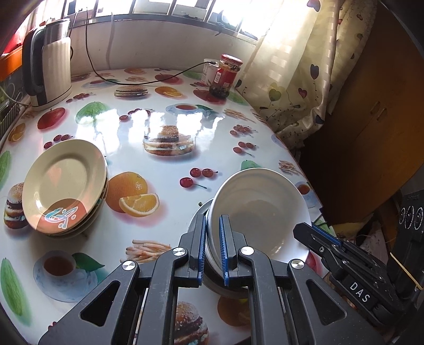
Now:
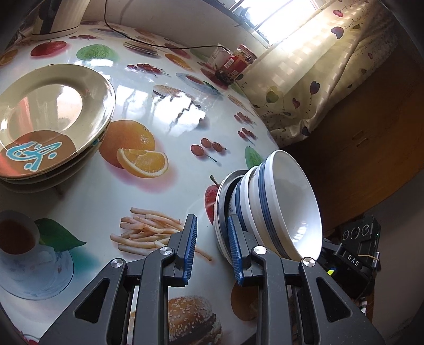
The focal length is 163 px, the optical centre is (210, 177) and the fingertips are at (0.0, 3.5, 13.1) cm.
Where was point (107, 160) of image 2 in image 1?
[113, 209]
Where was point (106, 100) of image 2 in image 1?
[100, 167]
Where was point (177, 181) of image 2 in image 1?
[168, 214]
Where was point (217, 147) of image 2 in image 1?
[208, 173]
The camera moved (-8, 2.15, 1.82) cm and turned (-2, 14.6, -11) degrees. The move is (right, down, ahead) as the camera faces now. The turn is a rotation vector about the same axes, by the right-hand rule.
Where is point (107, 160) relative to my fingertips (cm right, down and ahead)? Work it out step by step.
Same point in image 1: (113, 209)
Lens distortion: too large to triangulate
Depth: about 12.7 cm
Right of the camera: about -9.4 cm
Down from the camera: about -1.6 cm
From the fingertips = (right, down, depth) - fingertips = (-9.4, -1.6, 12.7) - (0.0, 3.5, 13.1) = (-9.4, -5.1, -0.4) cm
Between the fingers? no
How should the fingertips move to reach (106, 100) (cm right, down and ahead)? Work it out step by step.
Same point in image 1: (100, 167)
Lens distortion: too large to triangulate
Depth: about 11.4 cm
Right of the camera: about -9.5 cm
Down from the camera: about -7.0 cm
From the fingertips = (right, down, depth) - fingertips = (-9.5, -7.0, 11.4) - (0.0, 3.5, 13.1) = (-9.5, -10.5, -1.7) cm
Between the fingers? no
